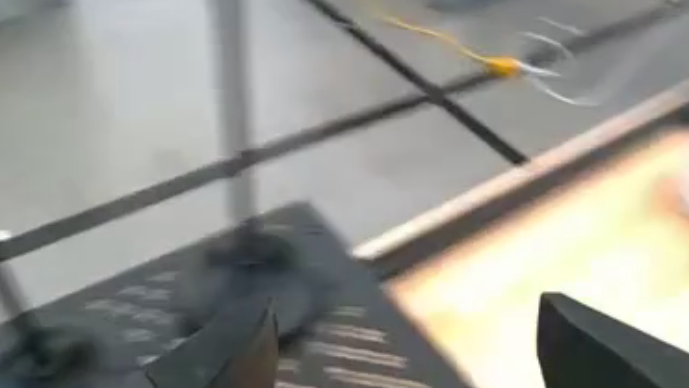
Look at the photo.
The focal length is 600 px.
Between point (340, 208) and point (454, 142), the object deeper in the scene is point (454, 142).
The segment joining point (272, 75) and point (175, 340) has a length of 7 ft.
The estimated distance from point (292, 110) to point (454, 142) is 2 ft.
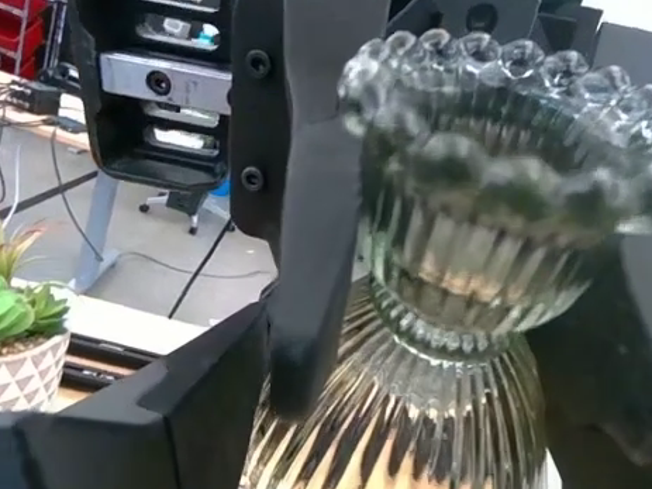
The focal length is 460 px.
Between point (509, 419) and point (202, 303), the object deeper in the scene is point (202, 303).
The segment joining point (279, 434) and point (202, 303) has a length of 8 ft.
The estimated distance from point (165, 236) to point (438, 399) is 11 ft.
